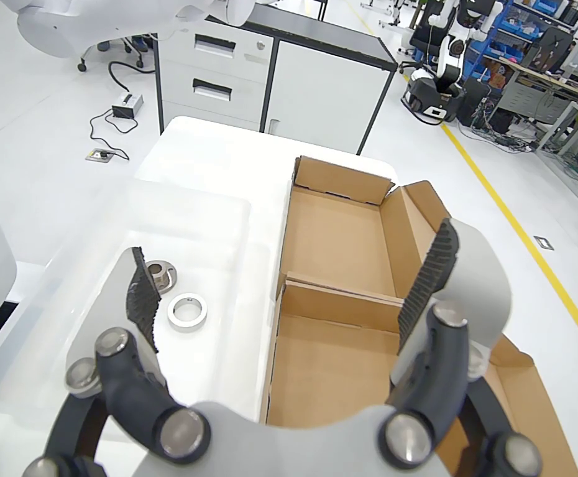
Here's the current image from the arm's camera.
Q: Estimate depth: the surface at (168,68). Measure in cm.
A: About 96.6 cm.
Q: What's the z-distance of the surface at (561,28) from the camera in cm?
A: Around 392.3 cm.
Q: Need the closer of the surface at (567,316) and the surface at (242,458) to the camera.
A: Looks like the surface at (242,458).
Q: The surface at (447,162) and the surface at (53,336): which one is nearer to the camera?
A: The surface at (53,336), by the look of it.
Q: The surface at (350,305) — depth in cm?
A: 41.3 cm from the camera.
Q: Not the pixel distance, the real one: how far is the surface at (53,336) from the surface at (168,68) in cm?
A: approx 91.9 cm
